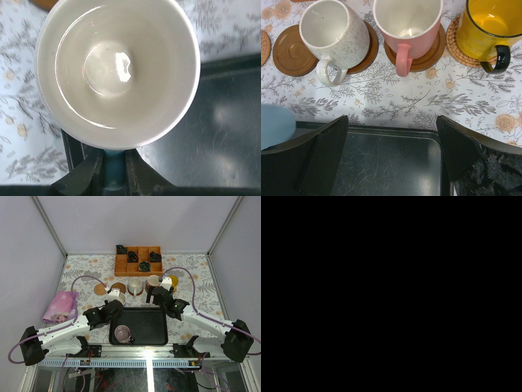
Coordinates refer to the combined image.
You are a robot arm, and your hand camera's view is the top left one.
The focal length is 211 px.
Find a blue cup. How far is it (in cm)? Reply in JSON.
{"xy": [118, 69], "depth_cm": 13.3}
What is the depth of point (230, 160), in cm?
27.0
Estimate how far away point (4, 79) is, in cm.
24.9
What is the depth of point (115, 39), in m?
0.122
